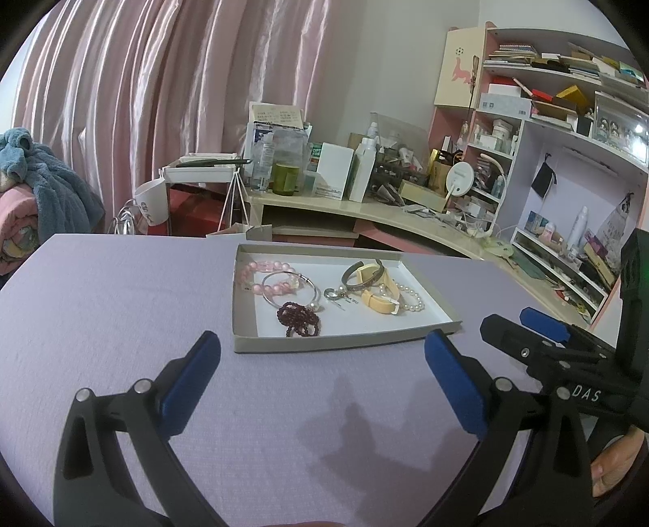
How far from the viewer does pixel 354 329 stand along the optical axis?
298mm

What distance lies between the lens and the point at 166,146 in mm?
786

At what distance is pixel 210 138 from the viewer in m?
0.82

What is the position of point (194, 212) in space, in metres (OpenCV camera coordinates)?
(-0.386, -0.159, 0.664)

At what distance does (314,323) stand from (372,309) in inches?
3.71

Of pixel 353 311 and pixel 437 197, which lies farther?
pixel 437 197

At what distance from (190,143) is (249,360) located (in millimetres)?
969

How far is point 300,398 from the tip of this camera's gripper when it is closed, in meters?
0.11

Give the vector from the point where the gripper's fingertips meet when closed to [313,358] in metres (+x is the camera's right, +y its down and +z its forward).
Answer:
(-0.010, 0.063, 0.116)

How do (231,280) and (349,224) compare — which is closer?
(231,280)

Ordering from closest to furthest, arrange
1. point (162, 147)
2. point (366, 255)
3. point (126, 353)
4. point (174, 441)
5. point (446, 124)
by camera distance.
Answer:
point (174, 441) → point (126, 353) → point (366, 255) → point (162, 147) → point (446, 124)

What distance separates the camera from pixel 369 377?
0.24 metres

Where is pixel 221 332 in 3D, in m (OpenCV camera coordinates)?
(-0.111, 0.073, 0.248)

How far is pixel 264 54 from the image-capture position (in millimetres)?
735

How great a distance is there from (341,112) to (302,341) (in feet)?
3.57

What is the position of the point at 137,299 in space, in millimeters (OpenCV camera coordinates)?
(-236, 43, 248)

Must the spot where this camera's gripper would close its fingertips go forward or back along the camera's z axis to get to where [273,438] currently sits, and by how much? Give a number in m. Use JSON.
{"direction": "forward", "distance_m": 0.033}

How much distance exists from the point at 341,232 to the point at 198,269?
589 mm

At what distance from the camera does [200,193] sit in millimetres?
762

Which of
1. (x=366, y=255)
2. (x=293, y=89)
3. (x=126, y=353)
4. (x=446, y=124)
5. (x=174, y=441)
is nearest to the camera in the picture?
(x=174, y=441)

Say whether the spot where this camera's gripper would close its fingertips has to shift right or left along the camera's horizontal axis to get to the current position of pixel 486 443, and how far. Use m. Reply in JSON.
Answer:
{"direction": "right", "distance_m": 0.041}

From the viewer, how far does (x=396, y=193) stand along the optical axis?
3.298 feet

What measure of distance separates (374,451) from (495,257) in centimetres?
83.9

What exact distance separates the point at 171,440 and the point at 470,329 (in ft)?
1.34

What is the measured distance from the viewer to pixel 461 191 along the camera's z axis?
37.63 inches

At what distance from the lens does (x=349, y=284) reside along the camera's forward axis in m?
0.38

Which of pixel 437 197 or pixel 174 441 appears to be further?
pixel 437 197
